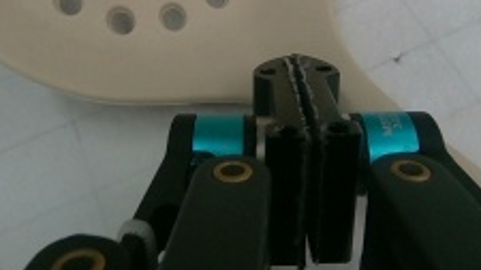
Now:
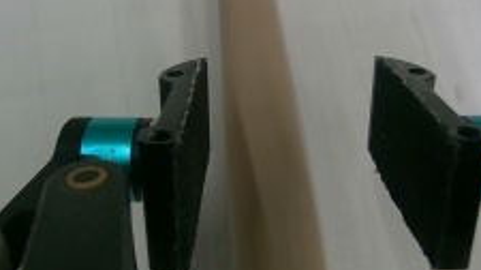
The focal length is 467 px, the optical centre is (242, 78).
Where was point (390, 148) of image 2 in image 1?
on the gripper
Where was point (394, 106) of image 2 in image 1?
on the gripper
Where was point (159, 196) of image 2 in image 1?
on the gripper
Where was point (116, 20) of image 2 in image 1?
out of view
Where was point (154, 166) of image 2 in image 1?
on the gripper
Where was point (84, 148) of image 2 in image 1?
on the gripper
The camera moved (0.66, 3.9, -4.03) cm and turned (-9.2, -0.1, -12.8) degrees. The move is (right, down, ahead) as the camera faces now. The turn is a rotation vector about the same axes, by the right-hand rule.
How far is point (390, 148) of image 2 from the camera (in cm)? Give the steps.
Same point in image 1: it moves with the camera, so can't triangulate
Depth ≈ 8.7 cm
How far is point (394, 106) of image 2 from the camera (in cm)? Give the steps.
Same point in image 1: it moves with the camera, so can't triangulate
Depth ≈ 8.3 cm
